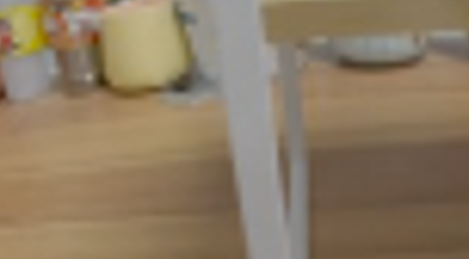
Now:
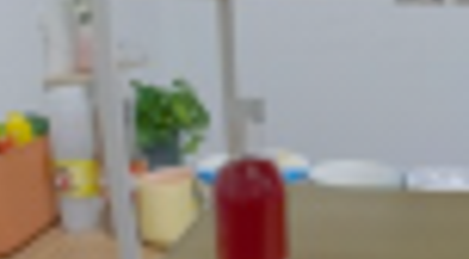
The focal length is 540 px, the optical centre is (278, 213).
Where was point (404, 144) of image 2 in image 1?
out of view
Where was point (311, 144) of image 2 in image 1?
hidden
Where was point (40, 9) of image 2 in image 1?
out of view
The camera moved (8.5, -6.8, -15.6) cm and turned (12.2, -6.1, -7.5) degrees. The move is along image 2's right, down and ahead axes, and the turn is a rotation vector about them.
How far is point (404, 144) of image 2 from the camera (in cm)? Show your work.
In image 1: out of view, so can't triangulate
Estimated depth ≈ 206.2 cm
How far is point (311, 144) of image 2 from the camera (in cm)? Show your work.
In image 1: hidden, so can't triangulate
Estimated depth ≈ 213.5 cm
